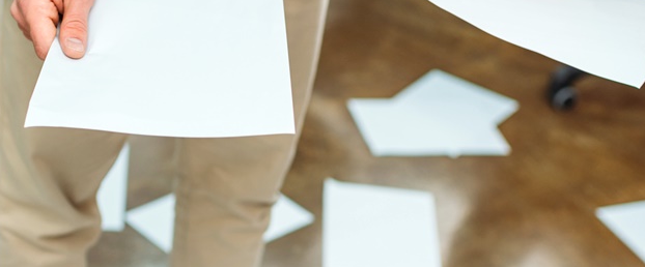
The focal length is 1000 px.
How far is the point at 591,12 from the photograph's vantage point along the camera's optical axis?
3.28 ft

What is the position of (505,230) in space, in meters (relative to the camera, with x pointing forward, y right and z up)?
(1.99, 0.35, -0.19)

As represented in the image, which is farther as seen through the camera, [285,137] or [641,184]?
[641,184]

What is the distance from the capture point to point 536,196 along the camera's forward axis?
212 cm

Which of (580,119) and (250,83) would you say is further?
(580,119)

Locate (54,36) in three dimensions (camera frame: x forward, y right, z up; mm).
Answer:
(813, -223, 81)

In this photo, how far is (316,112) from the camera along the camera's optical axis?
2289 mm

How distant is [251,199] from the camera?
49.5 inches

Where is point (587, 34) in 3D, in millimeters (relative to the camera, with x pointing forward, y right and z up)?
(968, 244, 92)

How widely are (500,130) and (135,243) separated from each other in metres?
0.94

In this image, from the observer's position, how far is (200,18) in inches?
35.2

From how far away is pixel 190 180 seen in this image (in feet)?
4.14

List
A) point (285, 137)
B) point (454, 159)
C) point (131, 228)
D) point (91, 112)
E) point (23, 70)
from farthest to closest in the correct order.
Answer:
1. point (454, 159)
2. point (131, 228)
3. point (285, 137)
4. point (23, 70)
5. point (91, 112)

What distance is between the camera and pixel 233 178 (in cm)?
123

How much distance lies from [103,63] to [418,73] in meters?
1.74

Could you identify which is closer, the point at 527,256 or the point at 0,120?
the point at 0,120

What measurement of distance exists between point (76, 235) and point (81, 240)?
13mm

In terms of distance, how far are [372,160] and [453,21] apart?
82 cm

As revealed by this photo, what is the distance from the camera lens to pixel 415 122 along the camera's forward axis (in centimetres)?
230

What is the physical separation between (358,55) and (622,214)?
777 millimetres

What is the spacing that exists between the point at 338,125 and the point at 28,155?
1245mm

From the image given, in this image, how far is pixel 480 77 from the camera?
8.34 feet

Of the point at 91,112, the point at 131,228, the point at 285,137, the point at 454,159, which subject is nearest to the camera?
the point at 91,112
